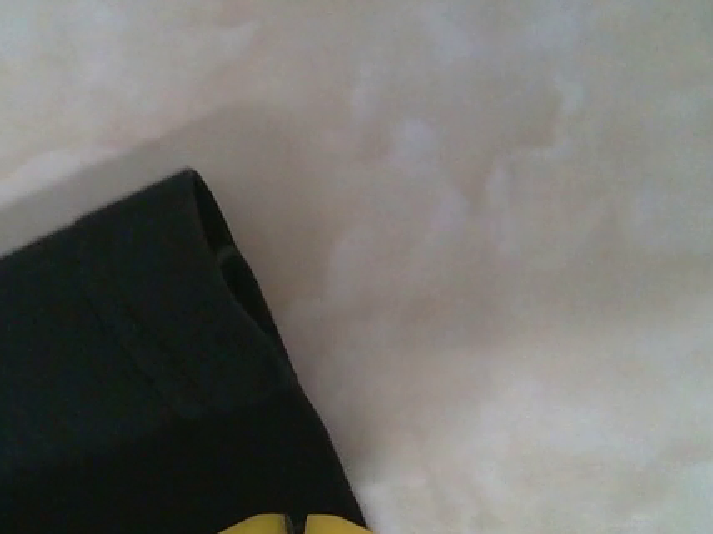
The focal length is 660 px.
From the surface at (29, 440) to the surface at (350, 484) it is 6.5 cm.
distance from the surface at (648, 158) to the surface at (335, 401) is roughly 7.1 cm
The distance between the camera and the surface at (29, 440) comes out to 12.3 cm.
